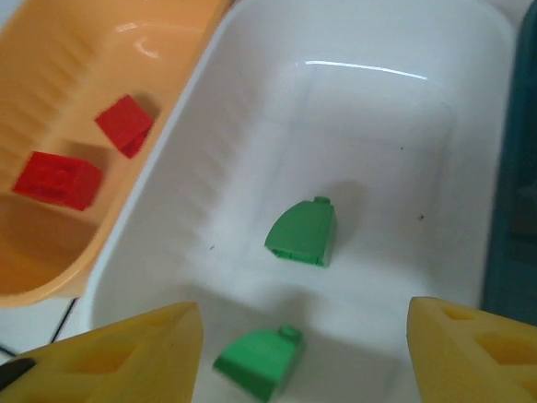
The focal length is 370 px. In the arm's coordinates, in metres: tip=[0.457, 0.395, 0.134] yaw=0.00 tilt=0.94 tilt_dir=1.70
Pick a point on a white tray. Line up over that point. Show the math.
White tray: at (368, 71)
Spot straight below the gripper: (339, 344)
Error right in the image ≈ 0.034 m
Error up in the image ≈ 0.171 m
Image right, in the arm's axes = (cos(yaw), sin(yaw)) = (cos(0.00), sin(0.00)) = (1.000, 0.000)
Image up, in the arm's axes = (-sin(yaw), cos(yaw)) = (0.000, 1.000)
Move = error right · image right + error up · image up = 0.034 · (1.000, 0.000) + 0.171 · (0.000, 1.000) = (0.034, 0.171) m
New position = tip + move = (0.457, 0.395) + (0.034, 0.171) = (0.491, 0.566) m
Length of the move = √(0.034² + 0.171²) = 0.174 m
Lined up before moving (within 0.02 m)? 0.174 ≥ 0.02, so no
